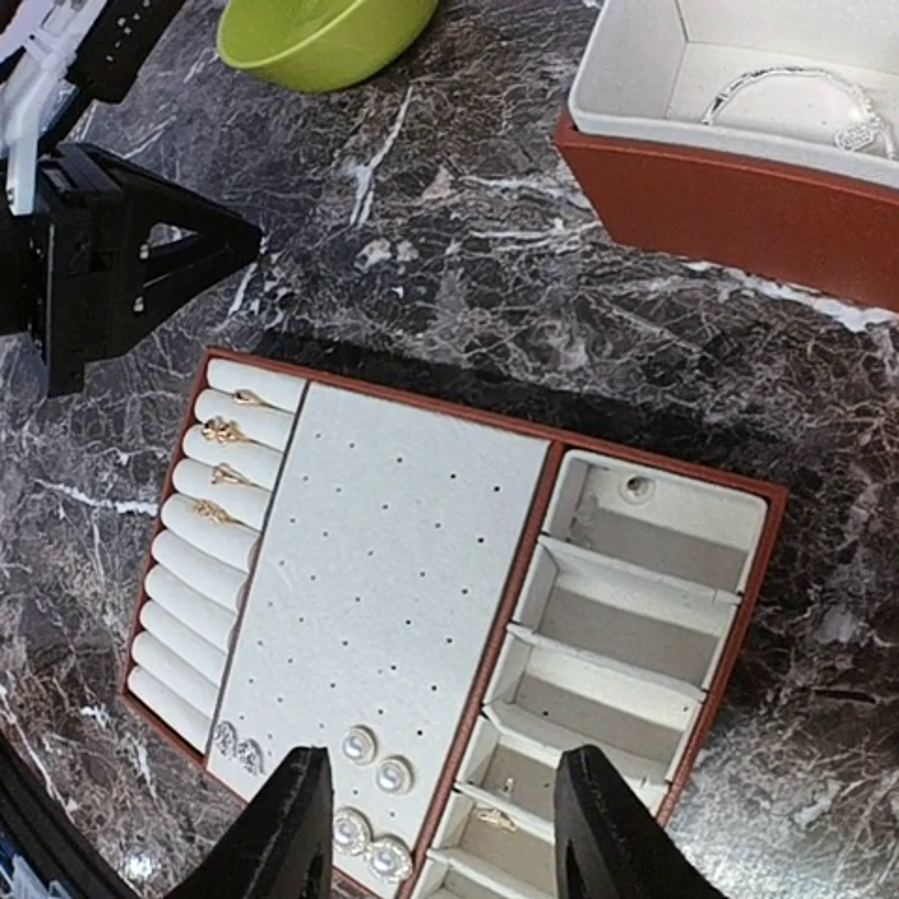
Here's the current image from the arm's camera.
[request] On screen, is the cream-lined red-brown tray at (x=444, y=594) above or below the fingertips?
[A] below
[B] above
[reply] B
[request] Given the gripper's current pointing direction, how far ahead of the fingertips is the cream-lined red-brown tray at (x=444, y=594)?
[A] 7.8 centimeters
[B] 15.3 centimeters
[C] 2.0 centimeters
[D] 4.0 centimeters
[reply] A
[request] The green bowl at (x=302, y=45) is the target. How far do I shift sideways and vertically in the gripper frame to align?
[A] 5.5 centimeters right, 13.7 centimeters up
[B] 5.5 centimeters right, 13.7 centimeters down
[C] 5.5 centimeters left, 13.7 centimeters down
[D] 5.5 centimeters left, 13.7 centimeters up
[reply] D
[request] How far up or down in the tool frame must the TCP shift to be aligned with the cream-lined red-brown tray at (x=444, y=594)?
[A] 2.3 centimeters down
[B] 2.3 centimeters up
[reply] A
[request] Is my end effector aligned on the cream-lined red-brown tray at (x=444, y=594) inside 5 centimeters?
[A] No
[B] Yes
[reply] B
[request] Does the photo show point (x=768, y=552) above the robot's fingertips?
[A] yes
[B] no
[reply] A
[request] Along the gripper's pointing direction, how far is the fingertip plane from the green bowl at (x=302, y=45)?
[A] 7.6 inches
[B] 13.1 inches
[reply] A
